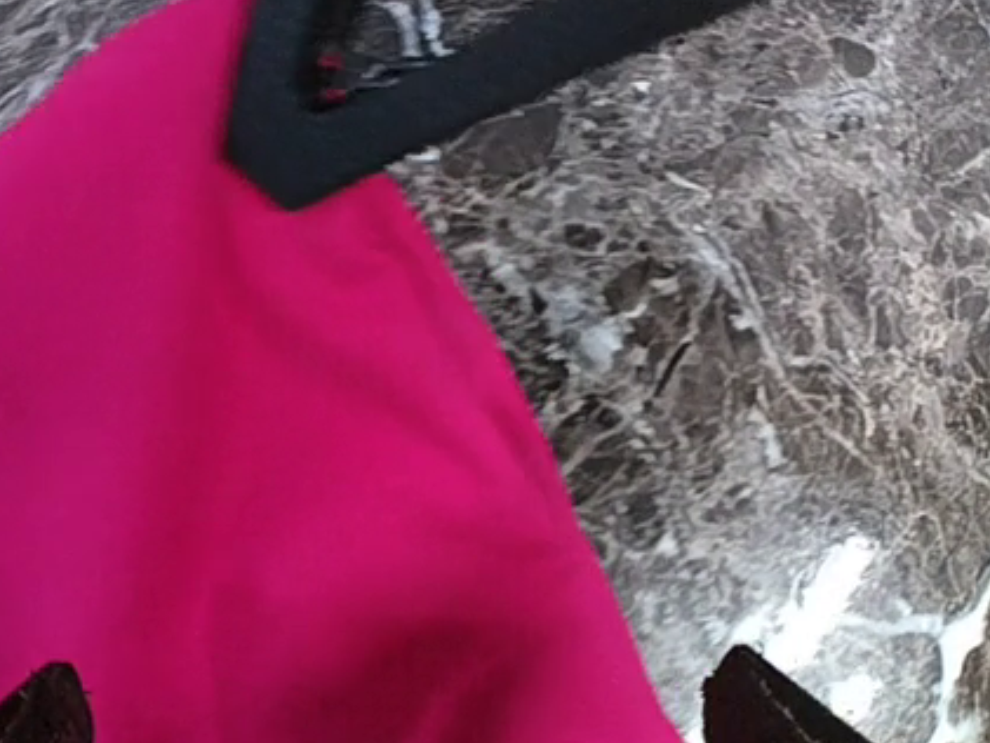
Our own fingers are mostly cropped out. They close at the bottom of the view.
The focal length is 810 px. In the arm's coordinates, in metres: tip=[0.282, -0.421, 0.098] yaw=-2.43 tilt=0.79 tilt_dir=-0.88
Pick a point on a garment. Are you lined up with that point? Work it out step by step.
Garment: at (346, 675)
Spot straight below the gripper: (394, 658)
Error right in the image ≈ -0.010 m
Error up in the image ≈ -0.004 m
Image right, in the arm's axes = (cos(yaw), sin(yaw)) = (cos(-2.43), sin(-2.43)) = (-0.757, -0.653)
Image up, in the arm's axes = (-sin(yaw), cos(yaw)) = (0.653, -0.757)
Move = error right · image right + error up · image up = -0.010 · (-0.757, -0.653) + (-0.004) · (0.653, -0.757) = (0.005, 0.010) m
Goal = tip + move = (0.282, -0.421) + (0.005, 0.010) = (0.287, -0.411) m
Distance to move = √(0.005² + 0.010²) = 0.011 m
Lined up (within 0.02 m)? 0.011 < 0.02, so yes
